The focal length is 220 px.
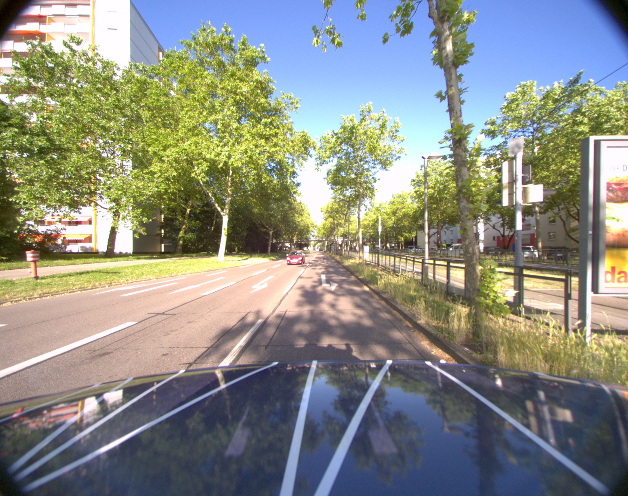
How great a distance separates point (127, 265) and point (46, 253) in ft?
23.1

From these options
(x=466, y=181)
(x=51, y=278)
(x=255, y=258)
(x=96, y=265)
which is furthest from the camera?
(x=255, y=258)

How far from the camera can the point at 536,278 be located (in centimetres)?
341

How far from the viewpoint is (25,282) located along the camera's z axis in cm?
932

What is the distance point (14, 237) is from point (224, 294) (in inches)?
647

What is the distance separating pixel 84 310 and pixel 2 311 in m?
2.41

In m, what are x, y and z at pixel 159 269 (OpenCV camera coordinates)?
(-10.41, 1.29, 14.69)

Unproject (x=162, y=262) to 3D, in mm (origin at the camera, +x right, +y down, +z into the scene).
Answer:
(-13466, 1022, 19431)

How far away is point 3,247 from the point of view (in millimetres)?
13647

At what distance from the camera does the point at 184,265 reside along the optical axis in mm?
17760

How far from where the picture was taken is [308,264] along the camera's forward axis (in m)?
22.8

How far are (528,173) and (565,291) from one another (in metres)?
3.19

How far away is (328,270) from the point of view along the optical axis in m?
16.2

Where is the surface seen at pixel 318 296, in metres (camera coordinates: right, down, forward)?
(0.12, 1.61, 7.76)

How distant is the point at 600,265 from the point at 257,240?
5469 cm

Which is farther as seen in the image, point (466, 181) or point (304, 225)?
point (304, 225)

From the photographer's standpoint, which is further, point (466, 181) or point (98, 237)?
point (98, 237)

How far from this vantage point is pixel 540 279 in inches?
130

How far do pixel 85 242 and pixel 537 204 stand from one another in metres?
51.0

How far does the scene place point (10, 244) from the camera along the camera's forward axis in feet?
45.6

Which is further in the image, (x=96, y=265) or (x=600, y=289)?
(x=96, y=265)

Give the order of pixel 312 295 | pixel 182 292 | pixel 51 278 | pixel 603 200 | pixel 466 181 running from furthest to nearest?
1. pixel 51 278
2. pixel 182 292
3. pixel 312 295
4. pixel 466 181
5. pixel 603 200

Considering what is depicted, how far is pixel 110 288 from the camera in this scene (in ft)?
33.2
